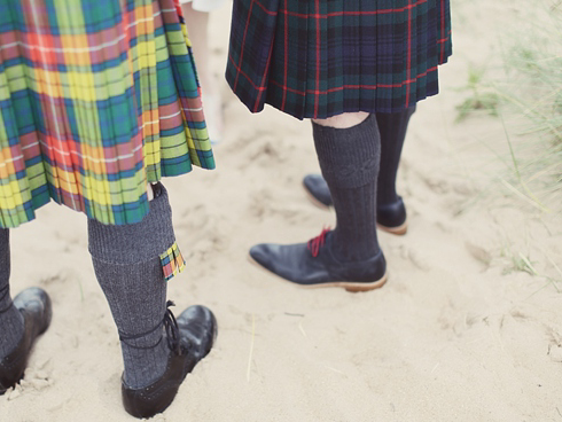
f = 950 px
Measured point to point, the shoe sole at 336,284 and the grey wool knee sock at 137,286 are 0.56 m apart.
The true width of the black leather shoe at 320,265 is 0.11 m.
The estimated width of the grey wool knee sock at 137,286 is 0.10 m.
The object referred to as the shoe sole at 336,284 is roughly 0.27 m long.
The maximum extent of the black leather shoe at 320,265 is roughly 0.28 m.
